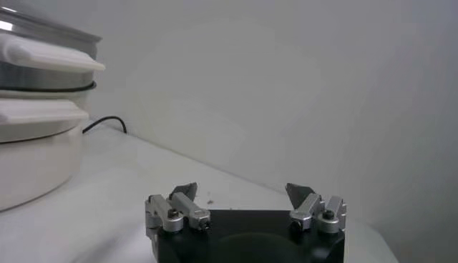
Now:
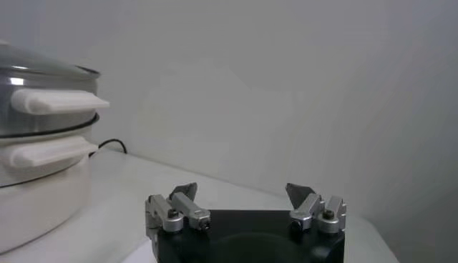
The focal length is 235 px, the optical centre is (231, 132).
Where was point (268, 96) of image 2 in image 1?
[280, 85]
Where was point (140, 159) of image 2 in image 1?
[140, 140]
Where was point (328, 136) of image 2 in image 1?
[341, 133]
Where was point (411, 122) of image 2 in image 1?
[436, 126]
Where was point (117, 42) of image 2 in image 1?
[127, 15]
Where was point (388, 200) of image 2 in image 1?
[399, 209]
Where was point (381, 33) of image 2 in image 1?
[413, 25]
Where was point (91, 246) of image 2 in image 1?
[73, 223]
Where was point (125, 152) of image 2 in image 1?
[125, 132]
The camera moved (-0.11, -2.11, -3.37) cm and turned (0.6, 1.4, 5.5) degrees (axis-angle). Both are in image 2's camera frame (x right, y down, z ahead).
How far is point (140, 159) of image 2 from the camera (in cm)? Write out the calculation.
Same point in image 1: (140, 140)
Lens distortion: small
Corrected for the turn = (140, 140) rotated by (-0.6, -1.4, -5.5) degrees = (135, 152)
Disparity in y = 152 - 159 = -7 px, too small to triangulate
Depth by eye: about 62.9 cm
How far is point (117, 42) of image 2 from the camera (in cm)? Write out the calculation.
Same point in image 1: (127, 15)
Lens distortion: small
Corrected for the turn = (127, 15) rotated by (-0.6, -1.4, -5.5) degrees = (110, 28)
Disparity in y = 28 - 42 = -14 px
Pixels from centre = 28 - 132 = -104 px
Depth = (focal length * move down - pixels from centre * move ahead) / disparity = (235 * (-2.11) - (-104) * (-3.37)) / (-14) = (-495.85 - 350.48) / (-14) = -846.33 / (-14) = 60.5 cm
